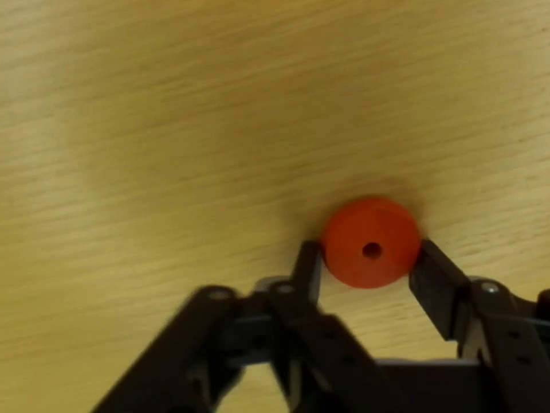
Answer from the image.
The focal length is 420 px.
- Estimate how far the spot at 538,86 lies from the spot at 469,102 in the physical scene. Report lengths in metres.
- 0.023 meters
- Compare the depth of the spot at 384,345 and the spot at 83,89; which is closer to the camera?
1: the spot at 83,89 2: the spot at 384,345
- 1
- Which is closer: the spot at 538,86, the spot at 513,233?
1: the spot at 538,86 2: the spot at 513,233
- 1
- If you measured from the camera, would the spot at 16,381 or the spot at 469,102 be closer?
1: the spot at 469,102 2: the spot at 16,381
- 1
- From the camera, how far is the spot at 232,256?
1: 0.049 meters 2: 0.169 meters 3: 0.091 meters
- 2
